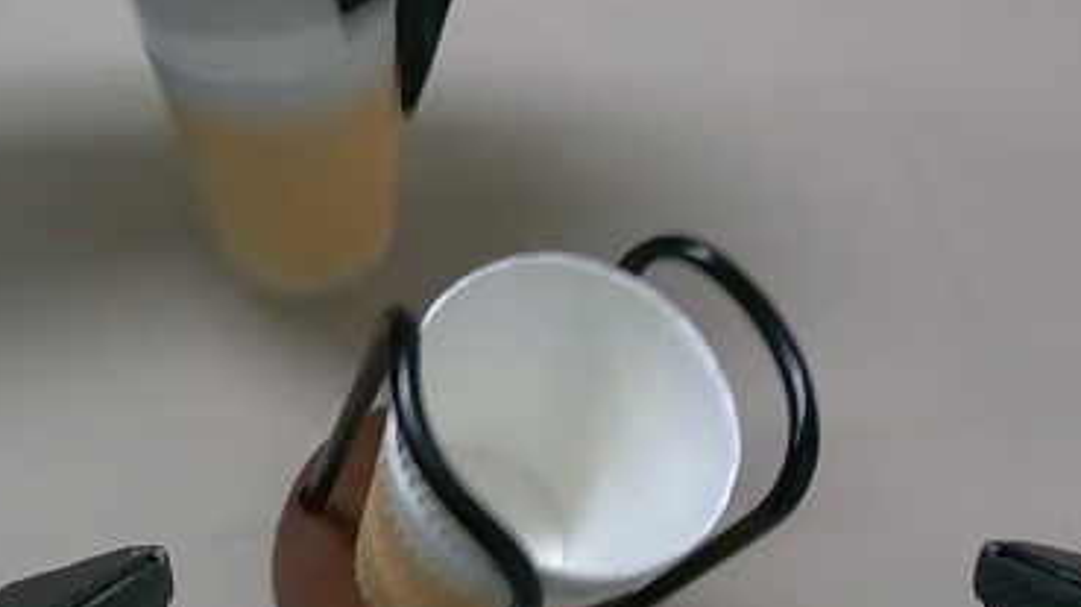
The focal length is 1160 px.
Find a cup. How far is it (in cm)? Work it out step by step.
Location: (276, 83)
Edges: (180, 134), (394, 54)
Span in pixels = sqrt((394 - 180)^2 + (134 - 54)^2) = 228 px
Physical span: about 5.9 cm
Depth = focal length * physical span / span in pixels = 1160 * 5.9 / 228 = 30.0 cm
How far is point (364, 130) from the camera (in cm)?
30.6
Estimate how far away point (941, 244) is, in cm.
42.4
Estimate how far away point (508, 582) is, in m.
0.22
